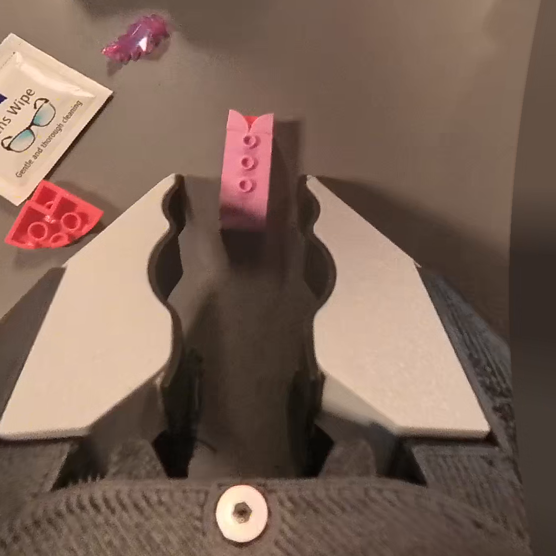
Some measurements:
how far away is the dark grey tabletop seen at (371, 48) from the camera in this shot
In centimetres, please.
16.3 cm.
Please tell me the depth of the spot at (409, 399) as seen from the camera. In centimetres, please.
7.2 cm.
What's the distance between the dark grey tabletop seen at (371, 48) and the spot at (25, 383)? In centimetres, please.
16.4 cm.
Is the spot at (229, 240) farther from the camera than the spot at (25, 383), or is it the other way around?
The spot at (229, 240).
